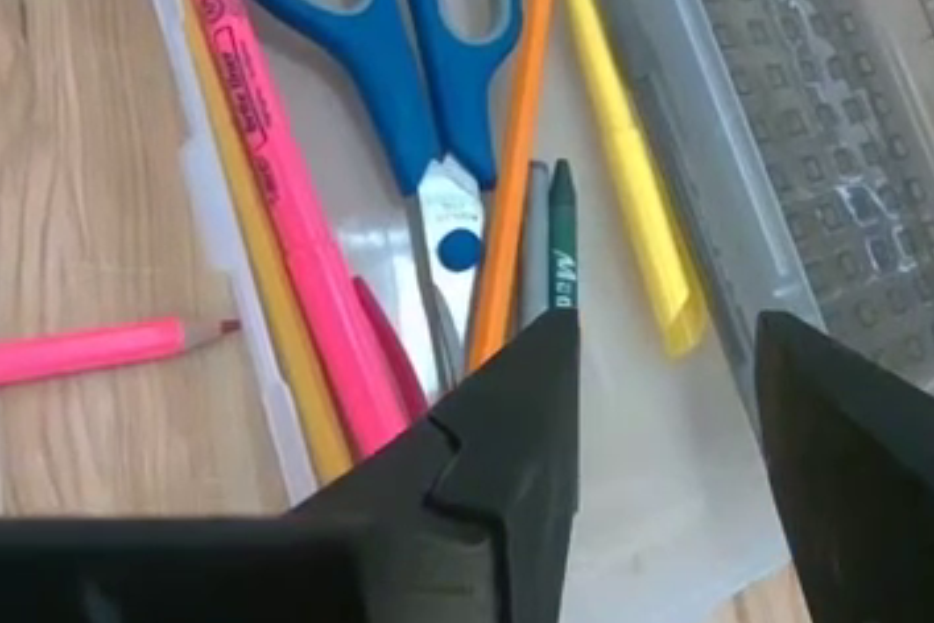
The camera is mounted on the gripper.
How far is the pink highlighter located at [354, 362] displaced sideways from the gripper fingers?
6.0 cm to the left.
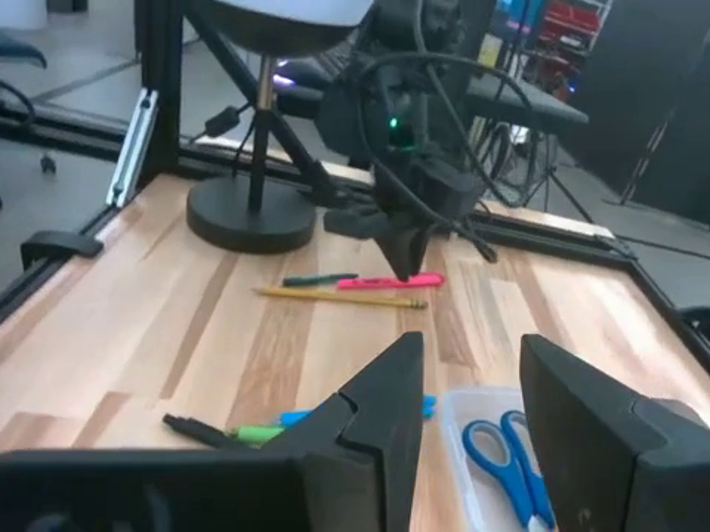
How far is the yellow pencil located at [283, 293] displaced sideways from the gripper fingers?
16.0 cm to the left.
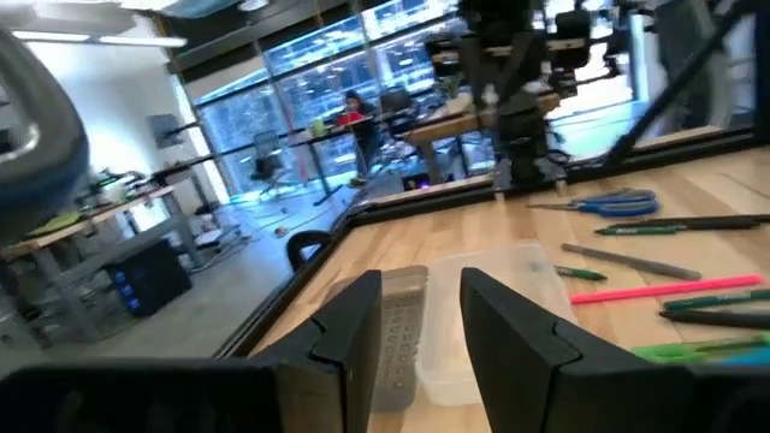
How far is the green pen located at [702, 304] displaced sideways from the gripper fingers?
26.0 cm to the right.
